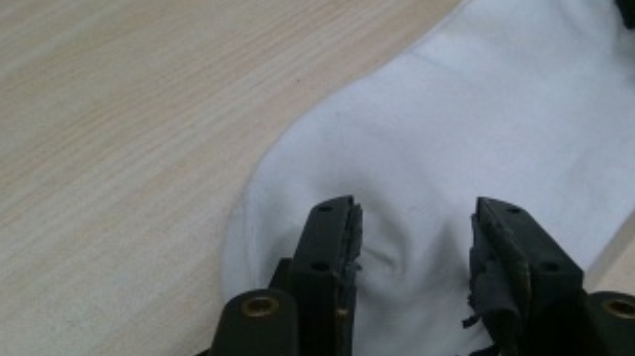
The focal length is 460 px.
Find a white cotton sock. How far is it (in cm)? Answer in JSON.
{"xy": [516, 114], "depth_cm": 14.3}
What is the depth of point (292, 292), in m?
0.07
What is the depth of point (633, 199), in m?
0.14
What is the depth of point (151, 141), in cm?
12.6
